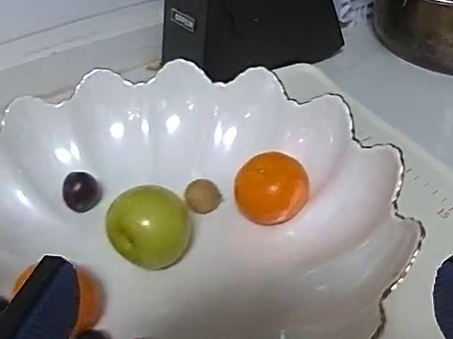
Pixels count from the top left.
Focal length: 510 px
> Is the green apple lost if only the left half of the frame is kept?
No
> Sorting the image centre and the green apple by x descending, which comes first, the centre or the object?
The centre
